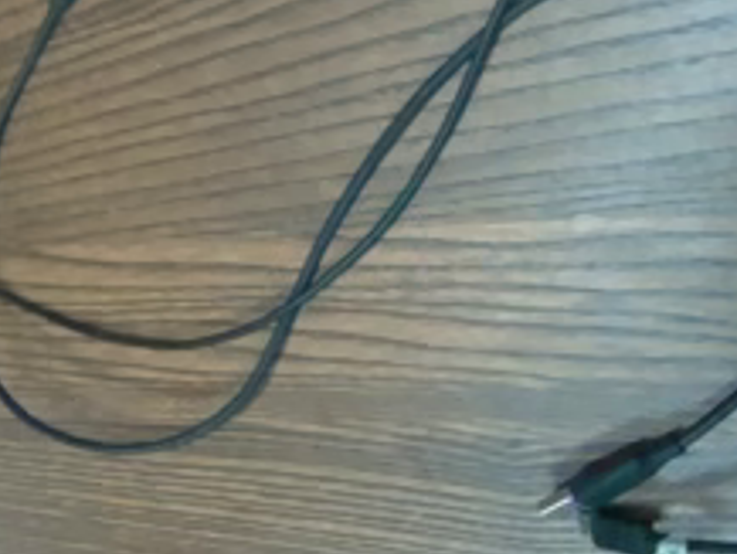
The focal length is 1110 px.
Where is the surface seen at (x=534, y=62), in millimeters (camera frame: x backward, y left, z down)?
(-343, -51, -66)

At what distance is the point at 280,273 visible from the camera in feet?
1.30

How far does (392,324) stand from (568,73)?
0.10m

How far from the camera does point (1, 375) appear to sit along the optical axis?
46.4cm

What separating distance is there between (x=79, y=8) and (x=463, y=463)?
0.22 m

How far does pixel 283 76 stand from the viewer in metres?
0.38

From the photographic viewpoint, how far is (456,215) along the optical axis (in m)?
0.36

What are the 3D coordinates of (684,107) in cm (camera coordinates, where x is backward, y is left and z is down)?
(-32.7, -9.2, -5.0)

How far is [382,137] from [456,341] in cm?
7.3

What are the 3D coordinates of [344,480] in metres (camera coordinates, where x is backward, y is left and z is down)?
(-0.402, 0.009, 0.073)

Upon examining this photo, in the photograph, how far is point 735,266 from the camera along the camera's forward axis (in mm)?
330

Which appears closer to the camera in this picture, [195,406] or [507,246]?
[507,246]

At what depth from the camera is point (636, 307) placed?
34.5 cm

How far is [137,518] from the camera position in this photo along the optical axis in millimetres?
446

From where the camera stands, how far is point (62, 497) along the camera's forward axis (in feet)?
1.52

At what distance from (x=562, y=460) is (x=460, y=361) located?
0.150ft

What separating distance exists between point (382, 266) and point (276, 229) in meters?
0.04

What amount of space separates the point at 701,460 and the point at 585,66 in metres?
0.13

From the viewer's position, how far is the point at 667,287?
0.34 m
